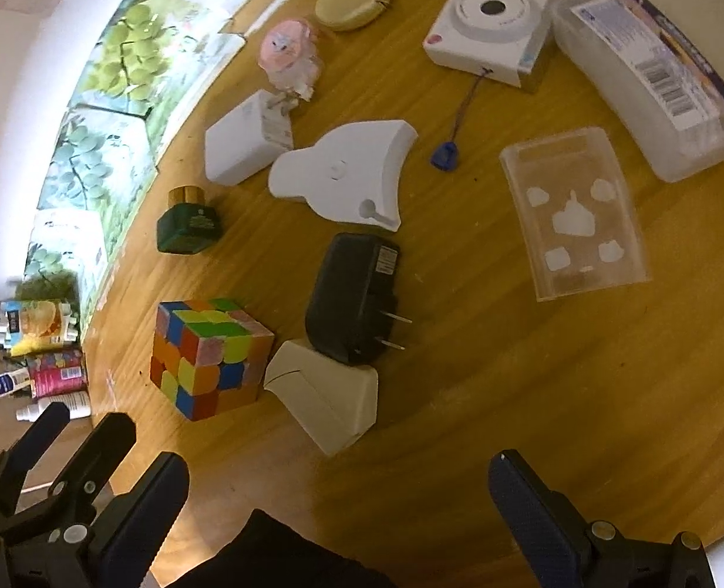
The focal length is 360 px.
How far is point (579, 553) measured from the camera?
0.05 m

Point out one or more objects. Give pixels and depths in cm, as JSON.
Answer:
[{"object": "pink tape roll", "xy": [288, 56], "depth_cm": 19.6}, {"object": "black plug adapter", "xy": [356, 299], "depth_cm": 15.8}, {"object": "gold lid", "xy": [186, 196], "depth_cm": 23.0}, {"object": "colourful puzzle cube", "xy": [208, 359], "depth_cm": 17.7}, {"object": "cream wedge-shaped box", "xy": [328, 396], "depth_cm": 16.7}, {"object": "white box", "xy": [246, 138], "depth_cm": 19.7}]

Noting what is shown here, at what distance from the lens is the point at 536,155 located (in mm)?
137

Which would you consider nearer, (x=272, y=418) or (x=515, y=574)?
(x=515, y=574)

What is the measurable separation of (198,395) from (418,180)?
161 mm

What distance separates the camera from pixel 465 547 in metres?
0.15

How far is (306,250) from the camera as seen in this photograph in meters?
0.20

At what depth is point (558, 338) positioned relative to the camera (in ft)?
0.45

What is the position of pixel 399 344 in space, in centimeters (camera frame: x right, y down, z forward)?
(1.8, 2.4, 17.4)

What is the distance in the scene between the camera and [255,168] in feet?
0.71

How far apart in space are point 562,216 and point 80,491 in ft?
0.72

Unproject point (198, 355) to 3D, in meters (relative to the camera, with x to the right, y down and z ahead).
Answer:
(-0.084, 0.030, 0.171)

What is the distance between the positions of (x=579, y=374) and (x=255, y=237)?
199 millimetres

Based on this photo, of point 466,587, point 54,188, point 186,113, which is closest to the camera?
point 466,587

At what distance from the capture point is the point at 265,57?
0.680ft

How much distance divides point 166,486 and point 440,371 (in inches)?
4.91

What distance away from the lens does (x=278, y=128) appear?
0.663 ft

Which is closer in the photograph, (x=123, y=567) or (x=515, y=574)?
(x=123, y=567)
